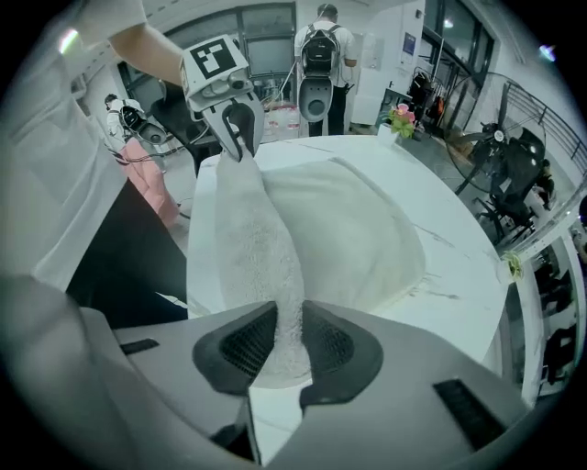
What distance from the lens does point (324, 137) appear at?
1.327 feet

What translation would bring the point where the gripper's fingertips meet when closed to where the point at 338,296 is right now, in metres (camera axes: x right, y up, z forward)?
(0.063, -0.023, 0.047)

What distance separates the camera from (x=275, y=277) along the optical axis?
11.9cm

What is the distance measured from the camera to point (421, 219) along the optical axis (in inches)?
8.64

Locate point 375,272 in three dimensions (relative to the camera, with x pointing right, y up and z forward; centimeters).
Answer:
(11.4, -5.3, 16.9)

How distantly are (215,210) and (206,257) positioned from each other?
0.088 meters

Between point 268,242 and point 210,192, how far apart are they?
210 mm

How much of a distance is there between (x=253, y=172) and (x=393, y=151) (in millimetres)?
483

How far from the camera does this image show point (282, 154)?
0.332m

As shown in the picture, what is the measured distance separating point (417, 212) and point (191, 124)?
1.082 meters

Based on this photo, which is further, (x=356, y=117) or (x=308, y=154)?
(x=356, y=117)

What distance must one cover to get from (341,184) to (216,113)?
0.842 feet

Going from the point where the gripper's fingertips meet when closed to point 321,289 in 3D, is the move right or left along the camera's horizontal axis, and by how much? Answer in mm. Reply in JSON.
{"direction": "right", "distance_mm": 42}

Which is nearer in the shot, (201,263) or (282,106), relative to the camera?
(201,263)

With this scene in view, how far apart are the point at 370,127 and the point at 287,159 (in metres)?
2.952

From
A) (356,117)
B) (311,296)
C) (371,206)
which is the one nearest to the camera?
(311,296)

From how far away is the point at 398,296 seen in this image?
149 millimetres

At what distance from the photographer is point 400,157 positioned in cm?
35.9

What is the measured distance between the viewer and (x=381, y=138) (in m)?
0.390

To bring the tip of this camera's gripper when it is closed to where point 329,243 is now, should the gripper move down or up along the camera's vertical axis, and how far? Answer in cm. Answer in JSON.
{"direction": "up", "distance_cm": 3.8}

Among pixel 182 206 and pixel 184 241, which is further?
pixel 182 206

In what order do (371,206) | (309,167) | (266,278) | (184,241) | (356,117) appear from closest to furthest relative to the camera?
(266,278)
(371,206)
(309,167)
(184,241)
(356,117)

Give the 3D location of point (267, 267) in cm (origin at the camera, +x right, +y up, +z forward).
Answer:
(-2.3, -3.2, 12.4)

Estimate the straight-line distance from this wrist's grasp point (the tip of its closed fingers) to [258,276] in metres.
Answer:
0.032

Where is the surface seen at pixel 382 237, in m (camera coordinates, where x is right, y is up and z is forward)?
(0.145, -0.007, 0.199)

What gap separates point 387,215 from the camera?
22.4cm

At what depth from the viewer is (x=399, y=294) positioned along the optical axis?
5.92 inches
